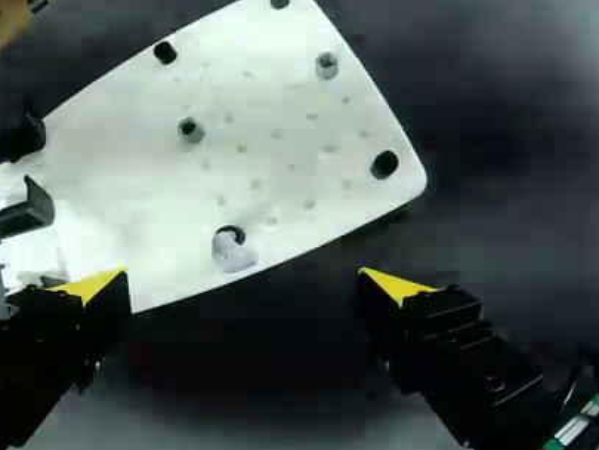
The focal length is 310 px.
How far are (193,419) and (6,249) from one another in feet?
0.616

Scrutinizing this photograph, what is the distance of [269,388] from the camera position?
150 millimetres

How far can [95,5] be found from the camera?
0.186 metres

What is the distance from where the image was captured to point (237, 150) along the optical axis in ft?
0.510

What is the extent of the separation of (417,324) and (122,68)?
0.219 m

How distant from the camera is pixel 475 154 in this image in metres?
0.151

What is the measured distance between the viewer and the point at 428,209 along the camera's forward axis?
0.496ft

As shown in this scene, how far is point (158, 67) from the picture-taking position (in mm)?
164

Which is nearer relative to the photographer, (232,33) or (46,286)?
(46,286)

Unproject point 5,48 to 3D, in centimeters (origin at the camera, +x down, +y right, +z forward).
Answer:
(-19.3, -34.6, 20.0)

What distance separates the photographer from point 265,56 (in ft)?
0.521

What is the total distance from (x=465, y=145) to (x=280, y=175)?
10.3cm

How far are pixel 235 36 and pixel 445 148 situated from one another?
0.457ft

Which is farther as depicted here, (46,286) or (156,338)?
(156,338)

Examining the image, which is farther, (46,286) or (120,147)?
(120,147)

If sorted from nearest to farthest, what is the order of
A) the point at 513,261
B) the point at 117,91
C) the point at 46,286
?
1. the point at 46,286
2. the point at 513,261
3. the point at 117,91

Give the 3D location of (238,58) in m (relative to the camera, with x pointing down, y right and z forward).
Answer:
(-0.096, -0.033, 0.160)

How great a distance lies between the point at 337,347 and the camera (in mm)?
150

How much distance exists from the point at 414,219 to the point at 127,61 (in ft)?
0.670

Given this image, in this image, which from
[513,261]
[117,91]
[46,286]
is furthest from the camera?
[117,91]

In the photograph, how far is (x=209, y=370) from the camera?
0.153m

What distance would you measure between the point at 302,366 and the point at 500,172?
0.147 m

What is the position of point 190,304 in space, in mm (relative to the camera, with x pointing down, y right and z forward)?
(44, -56, 157)
